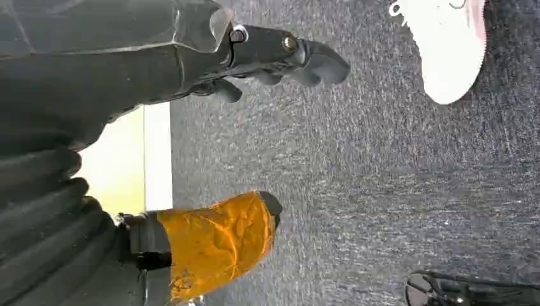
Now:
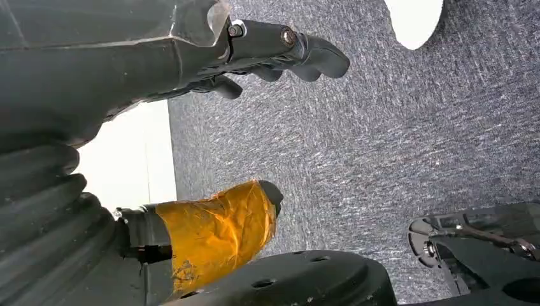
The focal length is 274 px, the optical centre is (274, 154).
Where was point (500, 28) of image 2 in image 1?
[538, 99]
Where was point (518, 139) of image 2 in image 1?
[536, 221]
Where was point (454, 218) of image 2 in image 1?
[455, 283]
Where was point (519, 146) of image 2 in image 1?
[536, 228]
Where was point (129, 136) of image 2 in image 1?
[126, 124]
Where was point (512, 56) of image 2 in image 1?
out of view
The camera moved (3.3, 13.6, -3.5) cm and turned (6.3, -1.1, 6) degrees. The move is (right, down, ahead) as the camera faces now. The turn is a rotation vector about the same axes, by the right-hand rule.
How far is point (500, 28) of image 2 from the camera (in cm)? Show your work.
Match in image 1: (538, 99)
Lens distortion: small
Corrected for the turn = (538, 99) rotated by (-6.3, 1.1, -6) degrees = (537, 102)
Shift in y = 102 - 28 = 74 px
Pixels from centre = 102 - 154 = -52 px
Depth = (focal length * move down - pixels from centre * move ahead) / shift = (274 * 13.6 - (-52) * (-3.5)) / 74 = (3726.4 - 182) / 74 = 3544.4 / 74 = 47.9 cm
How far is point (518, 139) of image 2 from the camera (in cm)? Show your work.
Match in image 1: (536, 221)
Lens distortion: small
Corrected for the turn = (536, 221) rotated by (-6.3, 1.1, -6) degrees = (561, 226)
Shift in y = 226 - 139 = 87 px
Pixels from centre = 226 - 154 = 72 px
Depth = (focal length * move down - pixels from centre * move ahead) / shift = (274 * 13.6 - 72 * (-3.5)) / 87 = (3726.4 - (-252)) / 87 = 3978.4 / 87 = 45.7 cm
